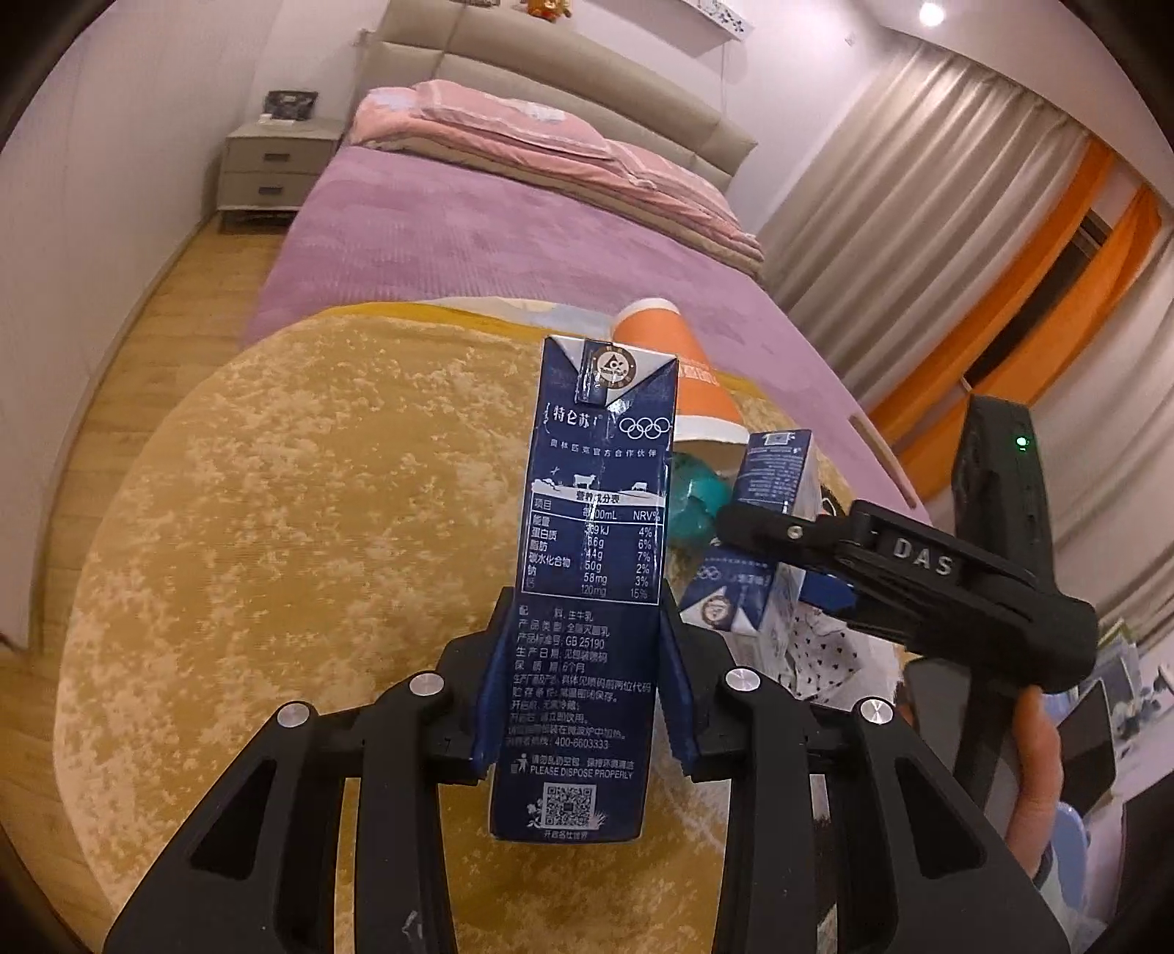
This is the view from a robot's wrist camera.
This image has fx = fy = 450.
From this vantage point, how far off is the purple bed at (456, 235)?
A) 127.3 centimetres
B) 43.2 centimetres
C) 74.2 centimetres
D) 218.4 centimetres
C

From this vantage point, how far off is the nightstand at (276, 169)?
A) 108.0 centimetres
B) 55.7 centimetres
A

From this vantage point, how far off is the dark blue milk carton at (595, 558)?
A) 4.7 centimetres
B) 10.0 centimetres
B

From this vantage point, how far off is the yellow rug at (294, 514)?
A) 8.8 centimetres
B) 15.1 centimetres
B

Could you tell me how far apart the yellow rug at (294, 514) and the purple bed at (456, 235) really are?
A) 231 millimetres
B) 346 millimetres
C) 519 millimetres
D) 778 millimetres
D

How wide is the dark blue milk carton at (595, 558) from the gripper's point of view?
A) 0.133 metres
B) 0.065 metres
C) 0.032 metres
C

